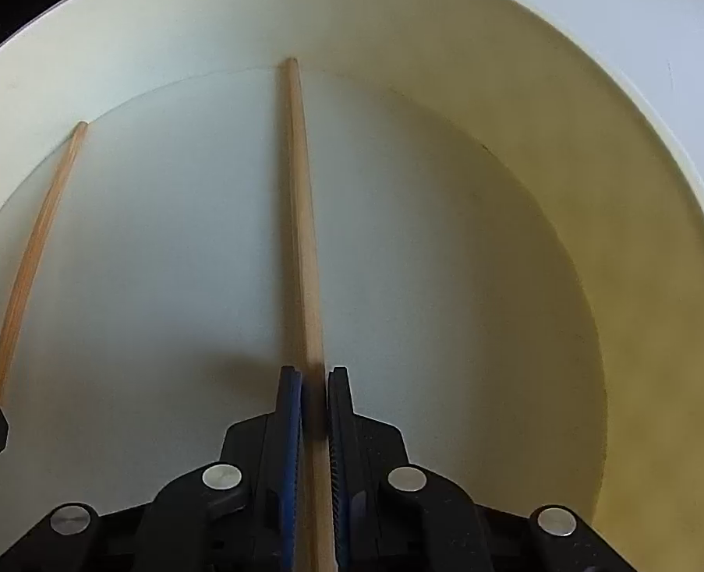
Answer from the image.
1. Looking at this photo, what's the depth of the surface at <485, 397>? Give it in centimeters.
12.5 cm
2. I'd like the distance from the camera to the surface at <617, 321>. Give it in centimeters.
11.4 cm
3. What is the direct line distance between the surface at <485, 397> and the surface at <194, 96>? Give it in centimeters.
15.1 cm
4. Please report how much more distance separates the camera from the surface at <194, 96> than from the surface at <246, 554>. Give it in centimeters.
10.7 cm
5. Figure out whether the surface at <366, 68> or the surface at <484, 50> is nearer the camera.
The surface at <484, 50>
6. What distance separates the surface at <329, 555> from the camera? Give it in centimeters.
11.4 cm
